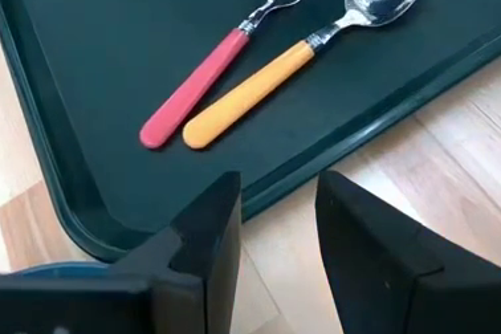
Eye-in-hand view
(1) Nearest to the fingers out of the spoon at (333, 28) and the tray at (76, 35)? Answer in a sentence.
Solution: Of the tray at (76, 35) and the spoon at (333, 28), the fingertips are closer to the spoon.
(2) Looking down the gripper's axis, how far ahead of the tips is the fork at (233, 49) (millimeters)? Answer in a sentence.
Solution: Projected onto the approach axis, the distance from the fingertips to the fork at (233, 49) comes to 186 mm.
(3) Does the fork at (233, 49) sit on the left-hand side of the gripper in this picture?
Solution: yes
